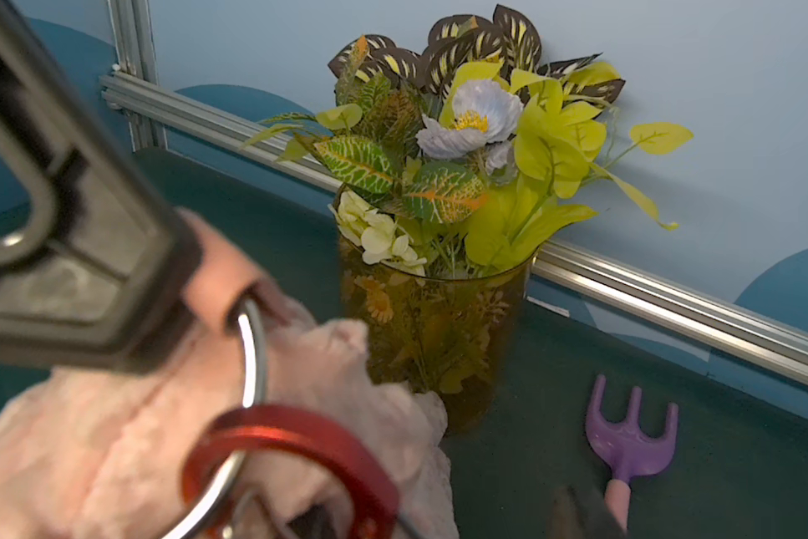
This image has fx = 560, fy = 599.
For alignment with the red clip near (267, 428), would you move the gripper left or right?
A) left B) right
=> A
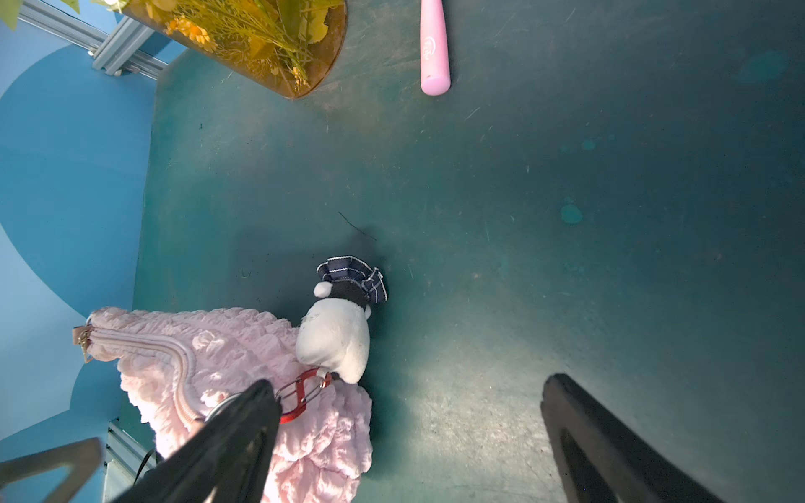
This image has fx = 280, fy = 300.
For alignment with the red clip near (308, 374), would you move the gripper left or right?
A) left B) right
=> A
